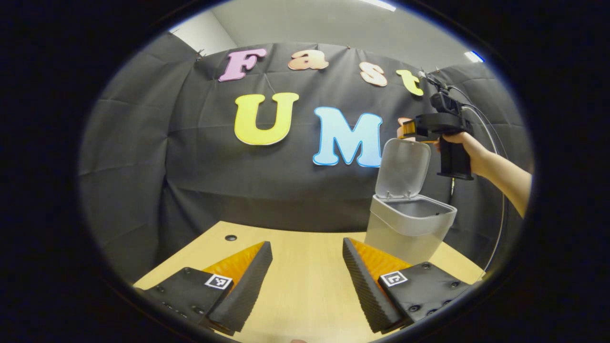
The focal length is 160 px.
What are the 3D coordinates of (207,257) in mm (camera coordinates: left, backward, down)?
(371, -424, 352)

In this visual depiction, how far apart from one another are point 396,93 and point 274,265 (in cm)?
129.9

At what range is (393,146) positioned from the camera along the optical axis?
1.280 feet

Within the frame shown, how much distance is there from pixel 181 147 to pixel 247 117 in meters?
0.493

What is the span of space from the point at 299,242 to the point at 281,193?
0.936 feet

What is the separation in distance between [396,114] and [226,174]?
1104 mm

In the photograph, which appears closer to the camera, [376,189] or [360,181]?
[376,189]

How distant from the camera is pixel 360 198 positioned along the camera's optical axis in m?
0.756

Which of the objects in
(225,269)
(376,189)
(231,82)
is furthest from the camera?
(231,82)

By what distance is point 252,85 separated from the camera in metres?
0.717

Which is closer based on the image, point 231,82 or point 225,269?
point 225,269

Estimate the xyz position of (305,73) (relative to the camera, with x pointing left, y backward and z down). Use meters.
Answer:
(-0.013, -0.726, -0.709)

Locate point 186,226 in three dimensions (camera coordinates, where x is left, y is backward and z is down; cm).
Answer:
(80.7, -77.0, 39.0)

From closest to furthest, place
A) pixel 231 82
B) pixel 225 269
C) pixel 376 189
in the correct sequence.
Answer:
pixel 225 269 < pixel 376 189 < pixel 231 82

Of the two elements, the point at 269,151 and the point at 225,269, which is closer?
the point at 225,269

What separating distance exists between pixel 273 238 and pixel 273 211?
166mm

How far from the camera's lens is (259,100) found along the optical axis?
714 mm

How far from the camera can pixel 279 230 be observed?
0.743 metres

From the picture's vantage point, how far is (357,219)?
76.7 cm

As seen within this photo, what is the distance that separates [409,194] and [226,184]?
0.847m

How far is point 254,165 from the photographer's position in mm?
740

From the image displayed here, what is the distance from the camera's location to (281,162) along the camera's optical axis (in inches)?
29.19

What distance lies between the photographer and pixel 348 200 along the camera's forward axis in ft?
2.478
